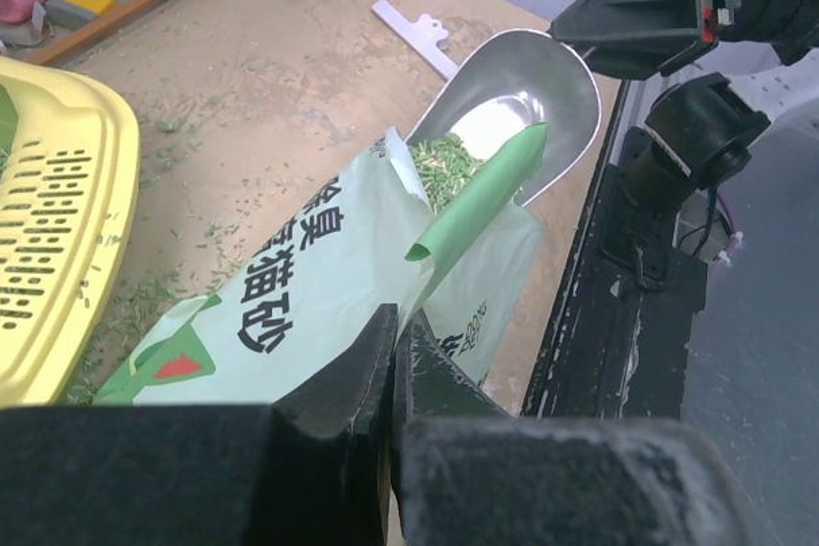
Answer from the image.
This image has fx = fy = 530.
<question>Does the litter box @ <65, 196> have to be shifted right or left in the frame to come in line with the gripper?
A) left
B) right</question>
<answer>B</answer>
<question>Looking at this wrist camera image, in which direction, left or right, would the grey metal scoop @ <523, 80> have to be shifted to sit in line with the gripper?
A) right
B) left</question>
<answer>B</answer>
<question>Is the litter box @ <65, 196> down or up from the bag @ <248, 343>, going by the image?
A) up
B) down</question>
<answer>A</answer>
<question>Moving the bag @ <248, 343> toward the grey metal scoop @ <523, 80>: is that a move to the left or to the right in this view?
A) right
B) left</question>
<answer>A</answer>
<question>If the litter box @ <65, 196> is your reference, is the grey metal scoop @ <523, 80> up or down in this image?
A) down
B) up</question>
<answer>B</answer>
